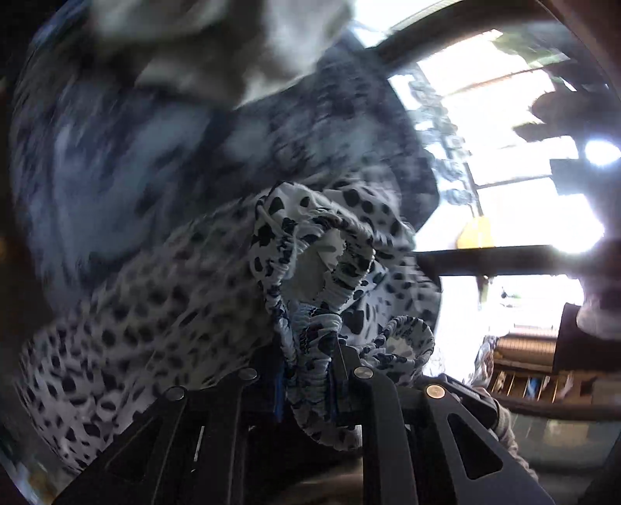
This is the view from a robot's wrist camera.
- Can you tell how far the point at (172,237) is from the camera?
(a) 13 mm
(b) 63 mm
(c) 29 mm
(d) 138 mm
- (d)
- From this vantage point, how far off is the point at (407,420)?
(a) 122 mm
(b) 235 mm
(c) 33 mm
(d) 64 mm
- (d)
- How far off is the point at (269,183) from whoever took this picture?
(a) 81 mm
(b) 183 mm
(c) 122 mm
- (b)
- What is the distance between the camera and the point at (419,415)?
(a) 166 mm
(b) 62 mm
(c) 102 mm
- (b)
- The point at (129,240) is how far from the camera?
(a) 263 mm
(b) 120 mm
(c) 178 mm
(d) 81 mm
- (b)
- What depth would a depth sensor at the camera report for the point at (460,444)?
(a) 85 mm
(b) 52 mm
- (b)
